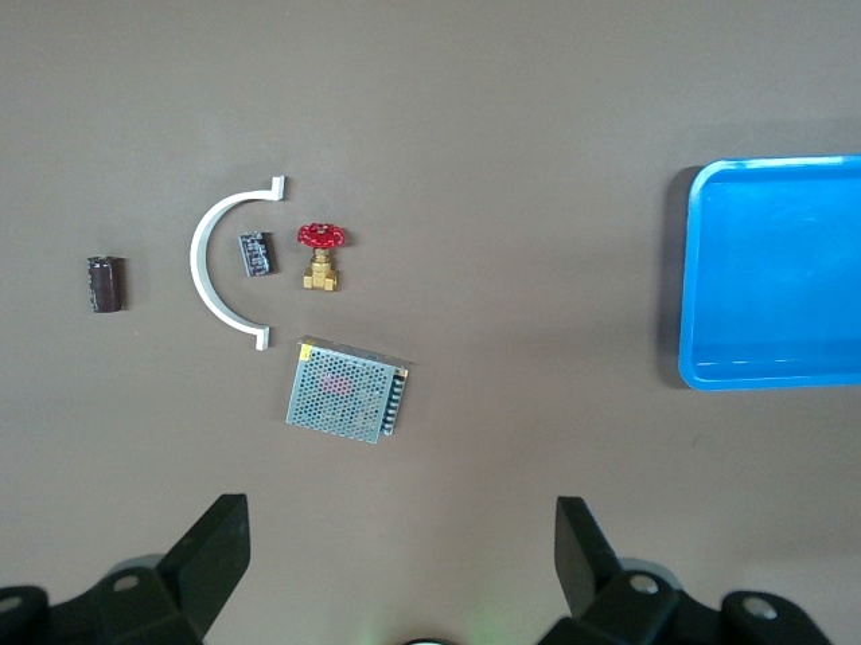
Measured only along the gripper's pointing direction, how far away from the fingertips is the red-handled brass valve at (318,235) (inches)? Tell me briefly.

Looks like 16.2 inches.

Is the red-handled brass valve at (318,235) left or right of the robot hand? Tell me briefly.

Left, as far as I can tell.

